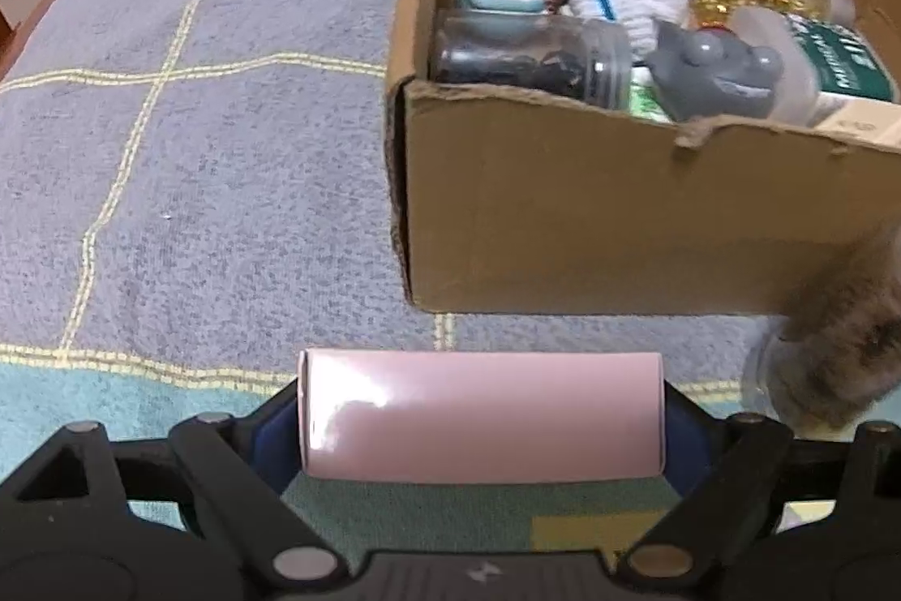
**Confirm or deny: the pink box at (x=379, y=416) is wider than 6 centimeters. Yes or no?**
No

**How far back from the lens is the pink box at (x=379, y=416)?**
The camera depth at the pink box at (x=379, y=416) is 11.8 centimeters.

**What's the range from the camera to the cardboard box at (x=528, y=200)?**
The z-distance from the camera to the cardboard box at (x=528, y=200) is 15.0 centimeters.

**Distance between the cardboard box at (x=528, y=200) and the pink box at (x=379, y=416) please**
distance from the cardboard box at (x=528, y=200) to the pink box at (x=379, y=416) is roughly 6.5 centimeters

